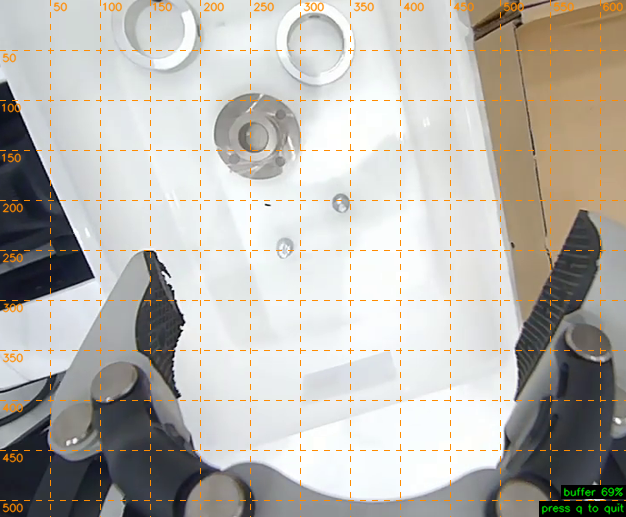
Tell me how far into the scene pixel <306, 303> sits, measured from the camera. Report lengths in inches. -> 12.7
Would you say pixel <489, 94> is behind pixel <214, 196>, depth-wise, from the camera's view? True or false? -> False.
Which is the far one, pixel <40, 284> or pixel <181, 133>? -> pixel <40, 284>
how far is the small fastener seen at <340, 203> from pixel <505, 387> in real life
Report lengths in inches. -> 8.6
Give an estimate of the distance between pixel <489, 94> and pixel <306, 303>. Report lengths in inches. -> 7.9
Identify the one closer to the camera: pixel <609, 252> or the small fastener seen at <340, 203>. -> pixel <609, 252>
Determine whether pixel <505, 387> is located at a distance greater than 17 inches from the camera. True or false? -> False.
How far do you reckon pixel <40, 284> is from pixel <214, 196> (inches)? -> 21.5
